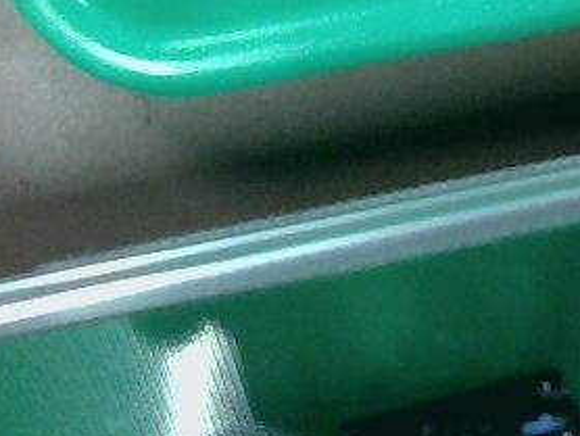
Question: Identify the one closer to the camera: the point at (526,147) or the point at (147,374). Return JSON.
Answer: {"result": "point at (147,374)"}

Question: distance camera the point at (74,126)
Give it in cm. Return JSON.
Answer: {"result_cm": 20}

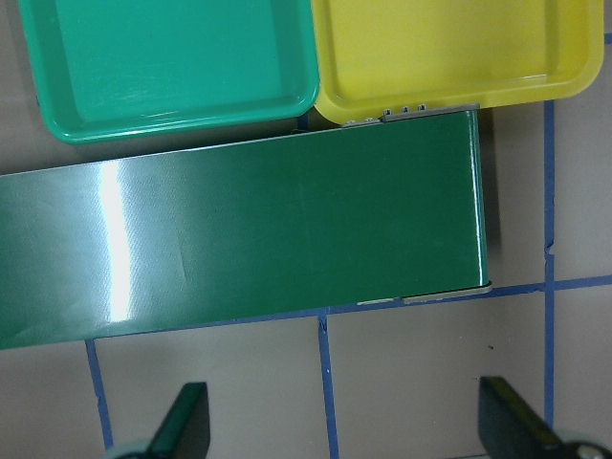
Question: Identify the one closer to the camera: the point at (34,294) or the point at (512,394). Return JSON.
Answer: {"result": "point at (512,394)"}

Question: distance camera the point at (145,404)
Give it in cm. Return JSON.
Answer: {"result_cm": 48}

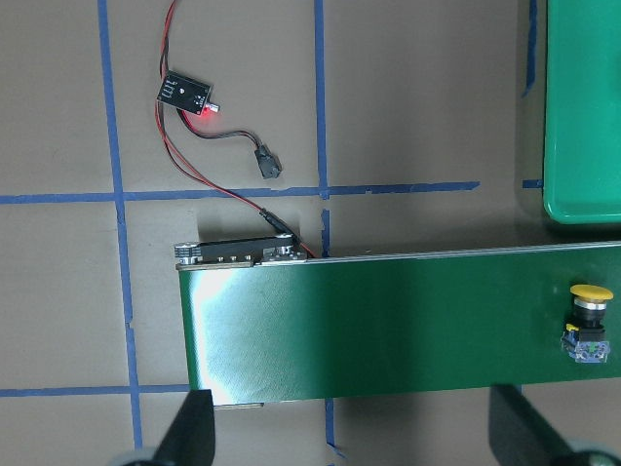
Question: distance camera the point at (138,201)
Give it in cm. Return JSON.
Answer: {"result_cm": 53}

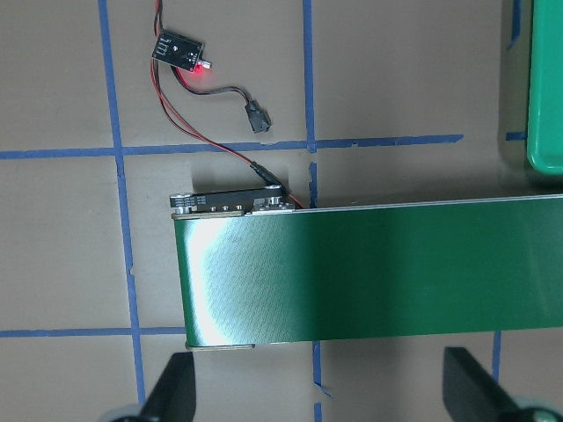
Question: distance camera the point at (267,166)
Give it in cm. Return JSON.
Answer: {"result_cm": 51}

